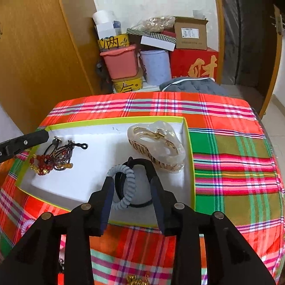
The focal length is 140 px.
The point at column 92, row 176 has a depth from the camera of 7 inches.
The Euclidean distance from the point at column 182, row 121 to the point at column 219, row 129 measures 3 inches.
A string stretched from the point at column 92, row 176 to the point at column 199, row 90 would measure 28 inches.
Relative to the camera, the point at column 72, row 111 sits at a depth of 13 inches.
